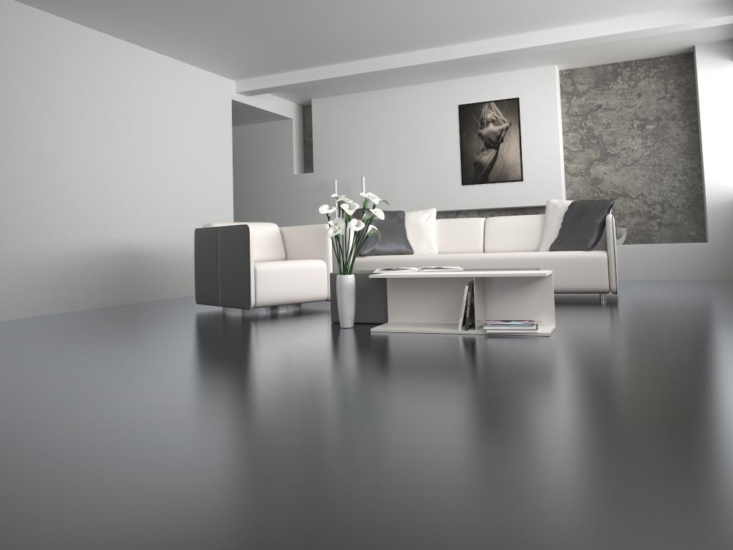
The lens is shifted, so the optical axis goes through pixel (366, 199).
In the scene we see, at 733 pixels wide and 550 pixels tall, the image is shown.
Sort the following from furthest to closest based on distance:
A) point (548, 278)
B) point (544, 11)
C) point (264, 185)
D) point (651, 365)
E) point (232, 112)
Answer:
point (264, 185), point (232, 112), point (544, 11), point (548, 278), point (651, 365)

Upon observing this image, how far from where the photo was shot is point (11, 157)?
4891mm

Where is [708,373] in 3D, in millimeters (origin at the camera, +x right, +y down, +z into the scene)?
(1201, 611, 2214)

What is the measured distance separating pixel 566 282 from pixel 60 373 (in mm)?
3628

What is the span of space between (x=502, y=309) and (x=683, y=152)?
4.57m

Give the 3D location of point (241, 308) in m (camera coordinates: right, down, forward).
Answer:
(-0.91, 0.79, 4.57)

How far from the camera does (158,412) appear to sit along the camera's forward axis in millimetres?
1916

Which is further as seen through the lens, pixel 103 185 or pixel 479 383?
pixel 103 185

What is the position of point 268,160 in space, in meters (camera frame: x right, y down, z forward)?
(-1.40, -0.56, 8.94)

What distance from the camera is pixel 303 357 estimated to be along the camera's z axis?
109 inches

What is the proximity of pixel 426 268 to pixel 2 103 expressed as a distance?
11.5ft

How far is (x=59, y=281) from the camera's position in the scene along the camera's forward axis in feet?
17.1

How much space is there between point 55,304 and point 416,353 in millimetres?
3655

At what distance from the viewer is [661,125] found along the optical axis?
23.3ft

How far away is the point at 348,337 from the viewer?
10.9ft

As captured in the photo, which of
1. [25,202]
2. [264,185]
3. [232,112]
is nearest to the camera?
[25,202]

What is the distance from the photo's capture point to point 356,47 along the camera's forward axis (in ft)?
21.2

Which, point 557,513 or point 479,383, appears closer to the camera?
point 557,513

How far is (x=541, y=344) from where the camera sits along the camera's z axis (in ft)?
9.57

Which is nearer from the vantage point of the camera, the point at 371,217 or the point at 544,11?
the point at 371,217

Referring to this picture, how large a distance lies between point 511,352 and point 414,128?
5.53 m

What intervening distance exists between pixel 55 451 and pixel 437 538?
104 cm

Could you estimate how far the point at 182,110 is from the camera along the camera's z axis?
672cm
